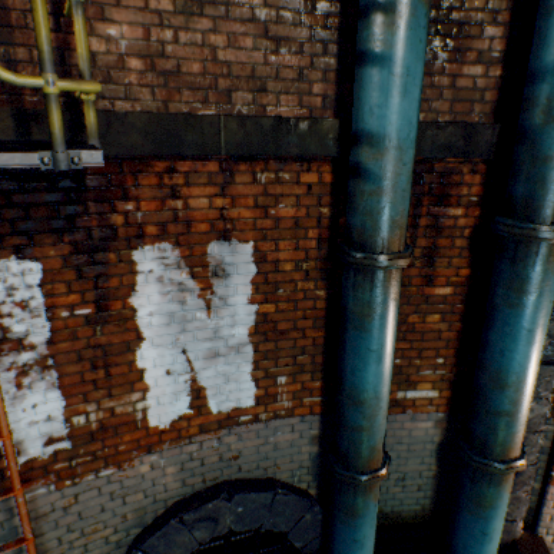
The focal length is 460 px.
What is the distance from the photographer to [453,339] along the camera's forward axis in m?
4.30

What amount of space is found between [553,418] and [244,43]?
4496 mm

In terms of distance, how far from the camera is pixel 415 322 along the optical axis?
4.23 metres

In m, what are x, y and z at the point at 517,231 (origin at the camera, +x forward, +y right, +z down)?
(3.35, 1.81, -0.34)

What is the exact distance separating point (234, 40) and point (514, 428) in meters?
3.88

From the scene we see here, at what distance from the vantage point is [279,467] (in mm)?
4541

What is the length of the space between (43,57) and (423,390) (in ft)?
13.2

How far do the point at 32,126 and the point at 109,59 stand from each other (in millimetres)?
659

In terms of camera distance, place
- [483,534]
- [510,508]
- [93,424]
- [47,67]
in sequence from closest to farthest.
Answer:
[47,67], [93,424], [483,534], [510,508]

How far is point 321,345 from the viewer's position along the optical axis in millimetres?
4198

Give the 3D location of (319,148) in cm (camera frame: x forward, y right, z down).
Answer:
(353, 34, -99)

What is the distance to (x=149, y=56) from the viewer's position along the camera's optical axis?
10.3 feet

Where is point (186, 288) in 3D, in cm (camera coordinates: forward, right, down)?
(370, -71, 10)

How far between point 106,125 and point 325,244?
1869mm

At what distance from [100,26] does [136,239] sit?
139cm

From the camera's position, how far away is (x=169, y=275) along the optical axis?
3626mm

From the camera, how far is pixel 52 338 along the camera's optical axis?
3.42 metres

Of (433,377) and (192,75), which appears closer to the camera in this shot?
(192,75)

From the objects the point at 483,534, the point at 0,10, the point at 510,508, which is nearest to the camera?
the point at 0,10

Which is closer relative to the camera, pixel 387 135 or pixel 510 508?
pixel 387 135

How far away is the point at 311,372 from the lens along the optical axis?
4.27 meters

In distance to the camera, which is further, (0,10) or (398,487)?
(398,487)

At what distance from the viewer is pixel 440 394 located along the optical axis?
4.50 m
